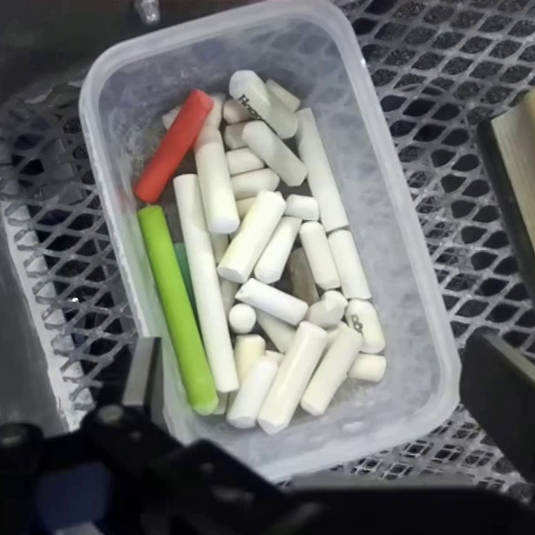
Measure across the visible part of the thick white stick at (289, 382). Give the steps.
Physical size ≈ 4.1 cm
Edge pixels: (267, 431), (317, 325)
Apparent size = √((317 − 267)² + (431 − 325)²) = 117 px
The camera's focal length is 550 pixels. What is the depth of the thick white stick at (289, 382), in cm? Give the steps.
Depth = focal length × physical size ÷ apparent size = 550 × 4.1 ÷ 117 = 19.3 cm
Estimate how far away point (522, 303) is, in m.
0.212
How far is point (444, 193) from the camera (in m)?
0.217
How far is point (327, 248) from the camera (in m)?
0.207
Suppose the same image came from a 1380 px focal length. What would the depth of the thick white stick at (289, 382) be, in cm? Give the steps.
Depth = focal length × physical size ÷ apparent size = 1380 × 4.1 ÷ 117 = 48.4 cm
